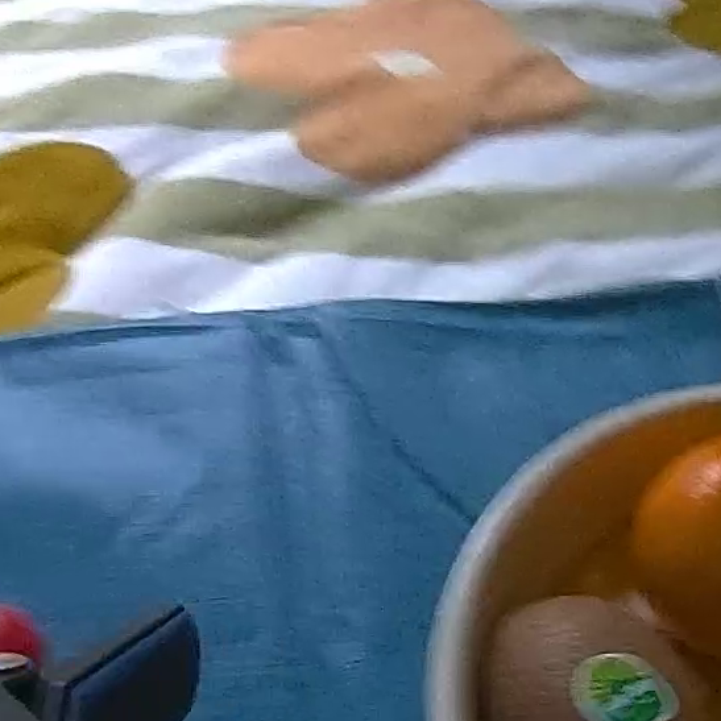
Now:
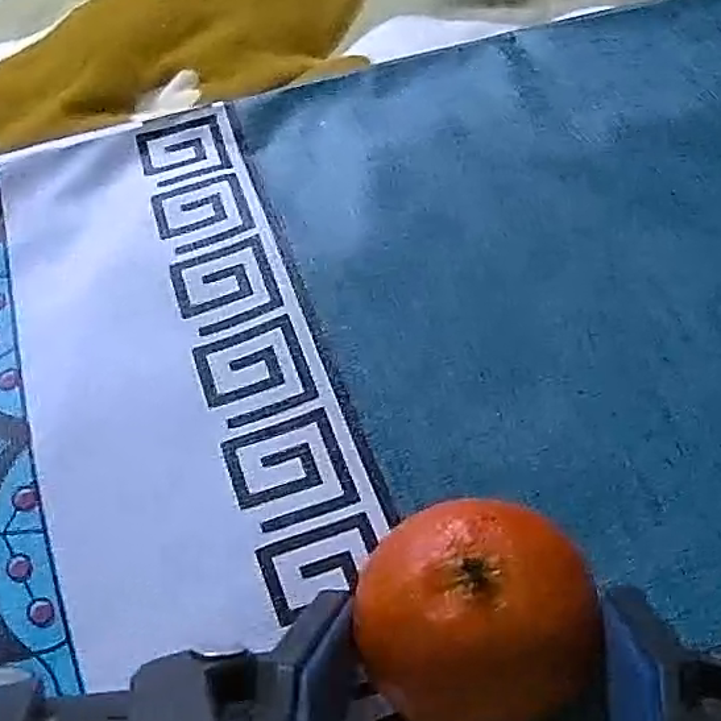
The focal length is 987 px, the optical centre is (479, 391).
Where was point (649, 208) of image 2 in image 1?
out of view
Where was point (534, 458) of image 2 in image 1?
out of view
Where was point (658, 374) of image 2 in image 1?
out of view
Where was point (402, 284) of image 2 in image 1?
out of view
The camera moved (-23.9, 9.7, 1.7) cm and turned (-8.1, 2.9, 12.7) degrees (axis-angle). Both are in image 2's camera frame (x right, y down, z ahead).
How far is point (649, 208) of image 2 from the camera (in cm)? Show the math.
Same point in image 1: out of view, so can't triangulate
Depth by eye ≈ 22.9 cm
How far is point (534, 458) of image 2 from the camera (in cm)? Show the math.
Same point in image 1: out of view, so can't triangulate
Depth by eye ≈ 19.1 cm
